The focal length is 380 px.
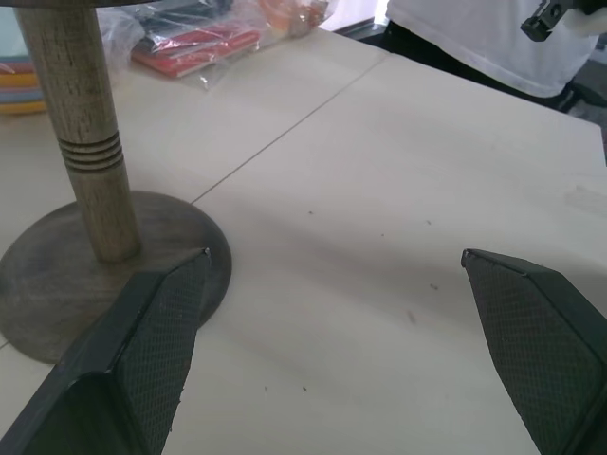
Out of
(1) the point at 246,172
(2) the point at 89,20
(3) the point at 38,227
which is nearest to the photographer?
(2) the point at 89,20

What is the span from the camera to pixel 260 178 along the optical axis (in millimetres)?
374

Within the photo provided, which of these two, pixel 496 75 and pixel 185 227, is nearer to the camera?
pixel 185 227

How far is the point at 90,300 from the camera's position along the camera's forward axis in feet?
0.790

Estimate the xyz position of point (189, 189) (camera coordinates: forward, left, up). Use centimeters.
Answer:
(34.8, 10.7, 3.8)

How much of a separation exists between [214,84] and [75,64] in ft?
1.182

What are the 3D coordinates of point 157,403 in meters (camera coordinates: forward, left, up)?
(0.068, 0.027, -0.032)

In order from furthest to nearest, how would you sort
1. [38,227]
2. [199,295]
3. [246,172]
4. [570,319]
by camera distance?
[246,172] > [38,227] > [199,295] > [570,319]

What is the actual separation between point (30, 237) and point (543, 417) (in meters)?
0.322

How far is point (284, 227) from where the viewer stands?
1.080ft

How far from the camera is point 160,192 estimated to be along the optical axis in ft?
1.113

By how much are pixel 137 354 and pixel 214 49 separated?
526 mm

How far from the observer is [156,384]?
0.221 feet

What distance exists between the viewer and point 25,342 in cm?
22.3

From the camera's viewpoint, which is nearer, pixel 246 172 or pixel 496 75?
pixel 246 172

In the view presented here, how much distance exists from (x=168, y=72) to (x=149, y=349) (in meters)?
0.492

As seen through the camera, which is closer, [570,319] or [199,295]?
[570,319]

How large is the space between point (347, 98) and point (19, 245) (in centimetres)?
42.8

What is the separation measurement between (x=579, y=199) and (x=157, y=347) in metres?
0.534

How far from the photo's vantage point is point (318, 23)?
70.2cm

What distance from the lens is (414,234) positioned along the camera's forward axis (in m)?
0.351

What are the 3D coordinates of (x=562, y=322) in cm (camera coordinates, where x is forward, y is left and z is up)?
(6.4, -4.5, -1.6)

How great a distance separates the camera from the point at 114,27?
0.457 metres
